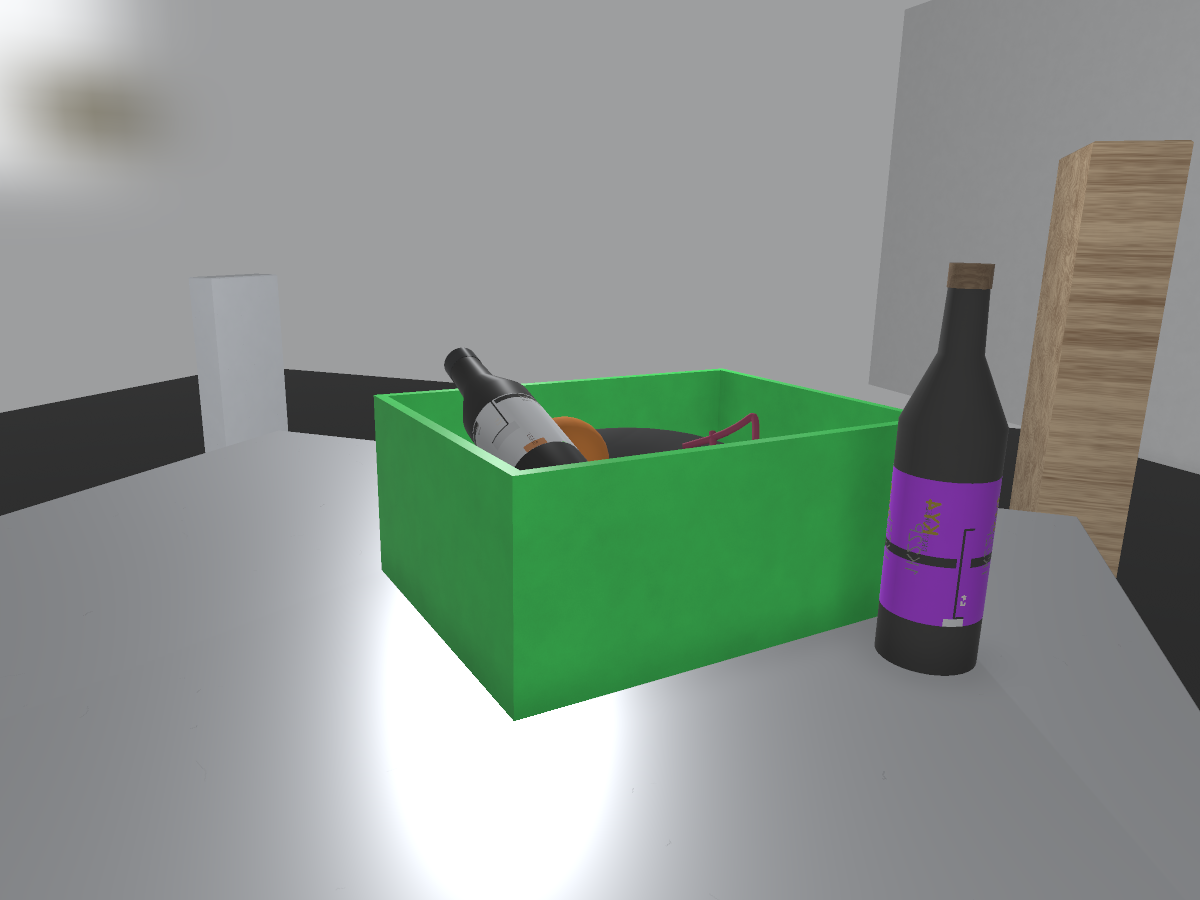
physical length of the bottle located at 945,494 - 12 inches
the bottle located at 945,494 depth estimate - 24 inches
